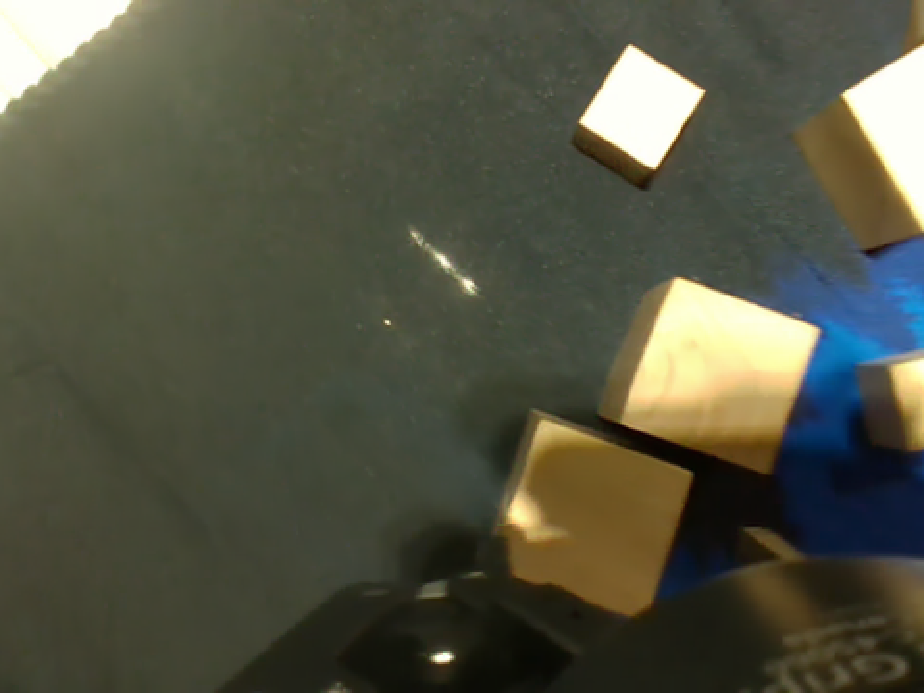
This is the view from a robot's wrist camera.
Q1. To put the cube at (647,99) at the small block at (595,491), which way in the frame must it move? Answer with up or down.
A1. down

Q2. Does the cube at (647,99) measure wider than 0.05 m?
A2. nope

